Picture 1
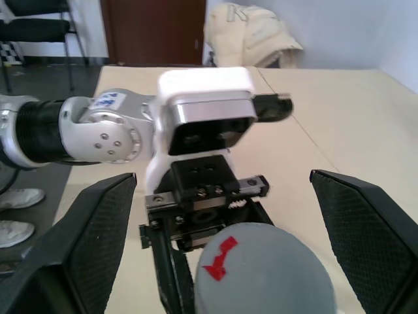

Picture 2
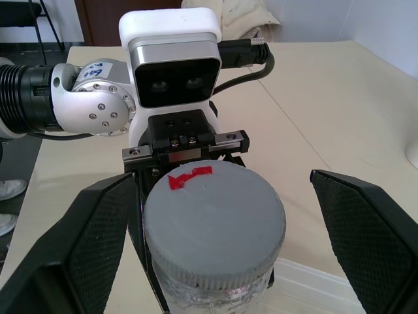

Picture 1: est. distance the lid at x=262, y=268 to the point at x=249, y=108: 6.9 centimetres
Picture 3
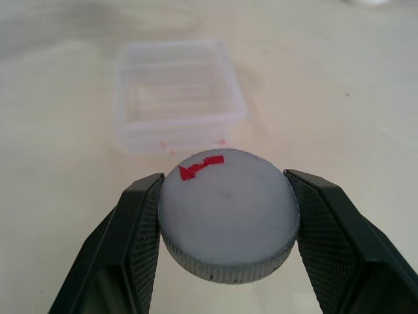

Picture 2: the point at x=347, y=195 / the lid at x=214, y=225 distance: 4.2 centimetres
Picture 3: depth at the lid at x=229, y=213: 8.1 centimetres
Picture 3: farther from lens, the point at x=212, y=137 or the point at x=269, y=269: The point at x=212, y=137
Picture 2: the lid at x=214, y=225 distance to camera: 8.0 centimetres
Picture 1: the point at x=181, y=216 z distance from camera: 14.3 centimetres
